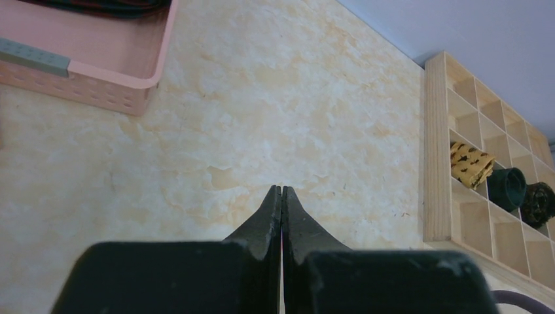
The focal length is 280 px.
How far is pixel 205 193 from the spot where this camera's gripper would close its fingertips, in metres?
0.194

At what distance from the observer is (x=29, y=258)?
0.232 meters

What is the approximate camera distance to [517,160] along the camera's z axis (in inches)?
26.90

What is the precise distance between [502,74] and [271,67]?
59.9 centimetres

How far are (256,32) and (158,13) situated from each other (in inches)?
5.80

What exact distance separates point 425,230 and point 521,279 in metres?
0.212

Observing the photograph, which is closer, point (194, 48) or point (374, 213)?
point (194, 48)

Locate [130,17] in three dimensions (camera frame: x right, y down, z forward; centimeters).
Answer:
(-18.1, -16.7, 33.5)

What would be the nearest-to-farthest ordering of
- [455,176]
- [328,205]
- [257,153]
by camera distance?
1. [257,153]
2. [328,205]
3. [455,176]

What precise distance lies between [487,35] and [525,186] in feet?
1.067

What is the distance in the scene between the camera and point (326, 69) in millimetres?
494

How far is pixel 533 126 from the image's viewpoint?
775mm

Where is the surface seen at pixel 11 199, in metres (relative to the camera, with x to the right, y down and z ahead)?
(-0.230, 0.036, 0.238)

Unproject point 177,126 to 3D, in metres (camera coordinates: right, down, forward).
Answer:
(-0.122, -0.036, 0.331)

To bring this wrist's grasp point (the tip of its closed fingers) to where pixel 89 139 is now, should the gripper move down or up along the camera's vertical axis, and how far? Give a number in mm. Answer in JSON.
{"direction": "up", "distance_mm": 37}

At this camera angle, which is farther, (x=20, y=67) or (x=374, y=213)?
(x=374, y=213)

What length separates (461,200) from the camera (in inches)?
21.36

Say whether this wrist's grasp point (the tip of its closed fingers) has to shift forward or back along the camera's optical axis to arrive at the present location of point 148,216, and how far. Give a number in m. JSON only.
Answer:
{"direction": "forward", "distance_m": 0.136}

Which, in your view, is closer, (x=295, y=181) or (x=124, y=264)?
(x=124, y=264)

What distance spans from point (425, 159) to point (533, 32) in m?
0.355

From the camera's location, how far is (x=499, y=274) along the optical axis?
1.667 feet

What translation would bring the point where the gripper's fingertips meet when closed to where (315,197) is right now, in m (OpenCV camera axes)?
(0.046, 0.037, 0.244)

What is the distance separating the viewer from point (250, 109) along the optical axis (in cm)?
38.9

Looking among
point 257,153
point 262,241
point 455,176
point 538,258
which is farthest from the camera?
point 538,258

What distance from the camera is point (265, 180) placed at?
364 mm

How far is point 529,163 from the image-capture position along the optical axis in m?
0.679
